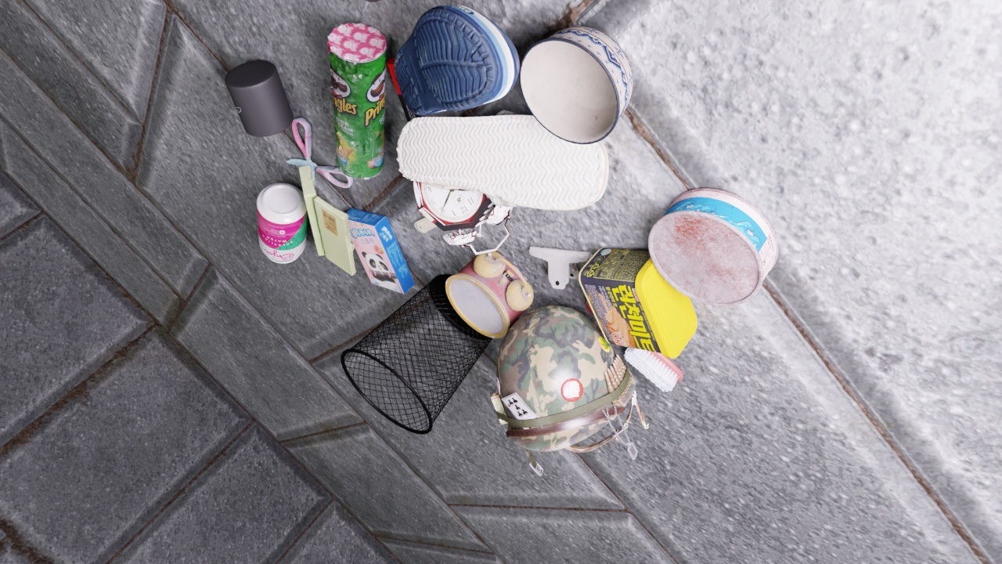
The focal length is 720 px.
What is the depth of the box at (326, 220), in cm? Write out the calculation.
Edges: (299, 167), (354, 274)
True size across the line of sight ~ 21.0 cm
Size in the image = sqrt((354 - 299)**2 + (274 - 167)**2) = 120 px
Distance from the camera = focal length * true size / size in the image = 720 * 21.0 / 120 = 126.0 cm
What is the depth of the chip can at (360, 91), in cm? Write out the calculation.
Edges: (357, 23), (357, 179)
True size across the line of sight ~ 21.1 cm
Size in the image = 179 - 23 = 156 px
Distance from the camera = focal length * true size / size in the image = 720 * 21.1 / 156 = 97.4 cm
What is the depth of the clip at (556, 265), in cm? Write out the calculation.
Edges: (529, 249), (590, 255)
True size across the line of sight ~ 8.4 cm
Size in the image = sqrt((590 - 529)**2 + (255 - 249)**2) = 61 px
Distance from the camera = focal length * true size / size in the image = 720 * 8.4 / 61 = 99.1 cm
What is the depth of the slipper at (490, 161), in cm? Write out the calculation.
Edges: (397, 147), (609, 169)
True size across the line of sight ~ 25.4 cm
Size in the image = sqrt((609 - 397)**2 + (169 - 147)**2) = 213 px
Distance from the camera = focal length * true size / size in the image = 720 * 25.4 / 213 = 85.9 cm
